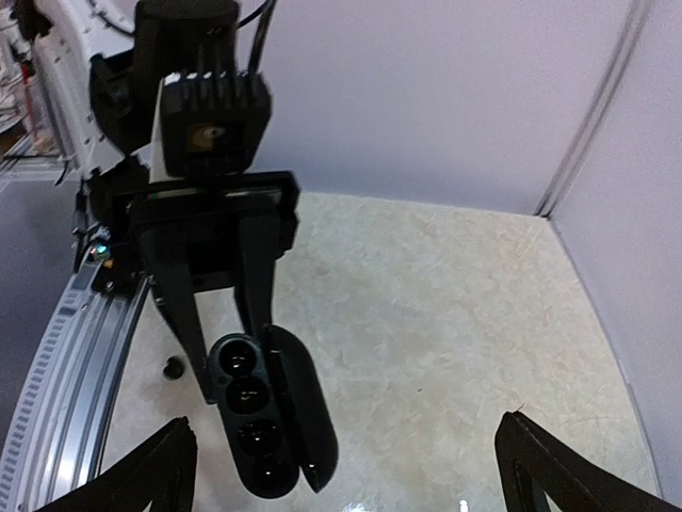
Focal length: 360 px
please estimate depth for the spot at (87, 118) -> 332 mm
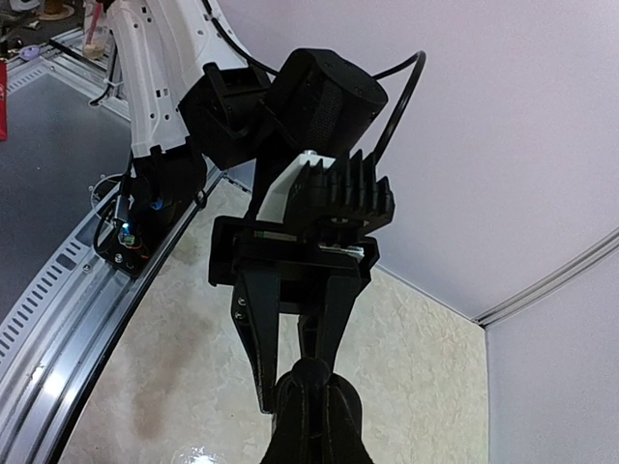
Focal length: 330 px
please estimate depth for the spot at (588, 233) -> 524 mm
